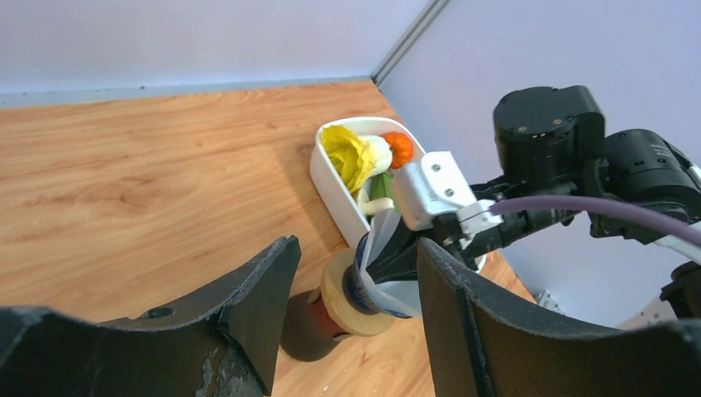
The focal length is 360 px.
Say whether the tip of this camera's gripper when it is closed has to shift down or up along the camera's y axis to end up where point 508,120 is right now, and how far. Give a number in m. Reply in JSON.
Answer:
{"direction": "up", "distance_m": 0.076}

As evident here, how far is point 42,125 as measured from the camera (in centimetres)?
43.2

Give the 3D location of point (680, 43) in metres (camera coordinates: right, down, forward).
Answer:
(0.583, -0.285, 0.638)

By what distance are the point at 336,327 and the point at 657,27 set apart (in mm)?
779

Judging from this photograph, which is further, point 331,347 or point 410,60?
point 410,60

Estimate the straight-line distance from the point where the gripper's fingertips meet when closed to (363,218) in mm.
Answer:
397

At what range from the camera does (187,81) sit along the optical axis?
60.3 centimetres

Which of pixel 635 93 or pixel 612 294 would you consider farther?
pixel 612 294

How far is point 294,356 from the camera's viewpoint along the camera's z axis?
451mm

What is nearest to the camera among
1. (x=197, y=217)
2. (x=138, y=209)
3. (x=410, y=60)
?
(x=138, y=209)

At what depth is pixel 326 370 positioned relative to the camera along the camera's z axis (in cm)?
47.6

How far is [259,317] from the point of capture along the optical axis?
97 mm

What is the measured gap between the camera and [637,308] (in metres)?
0.799

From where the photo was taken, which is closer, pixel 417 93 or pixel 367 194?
pixel 367 194

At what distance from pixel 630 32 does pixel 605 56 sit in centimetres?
5.2

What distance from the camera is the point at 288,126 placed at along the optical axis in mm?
681

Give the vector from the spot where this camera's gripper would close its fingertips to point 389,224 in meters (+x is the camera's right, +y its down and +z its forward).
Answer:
(0.032, 0.004, 0.186)

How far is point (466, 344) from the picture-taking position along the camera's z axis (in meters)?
0.081

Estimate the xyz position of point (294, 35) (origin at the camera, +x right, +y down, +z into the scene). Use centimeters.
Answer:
(-11.7, -31.3, 66.7)

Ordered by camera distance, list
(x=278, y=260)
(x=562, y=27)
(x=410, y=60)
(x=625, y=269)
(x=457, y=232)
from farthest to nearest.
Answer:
(x=410, y=60)
(x=625, y=269)
(x=562, y=27)
(x=457, y=232)
(x=278, y=260)

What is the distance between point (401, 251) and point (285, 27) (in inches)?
20.00

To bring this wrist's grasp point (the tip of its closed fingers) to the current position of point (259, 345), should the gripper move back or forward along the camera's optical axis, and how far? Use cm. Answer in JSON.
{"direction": "back", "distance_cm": 5.3}

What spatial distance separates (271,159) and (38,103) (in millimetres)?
312

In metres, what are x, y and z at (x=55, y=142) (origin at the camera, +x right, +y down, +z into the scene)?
(-0.367, -0.072, 0.430)

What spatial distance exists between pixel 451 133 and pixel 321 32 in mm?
427

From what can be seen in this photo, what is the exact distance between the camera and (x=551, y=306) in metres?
0.891
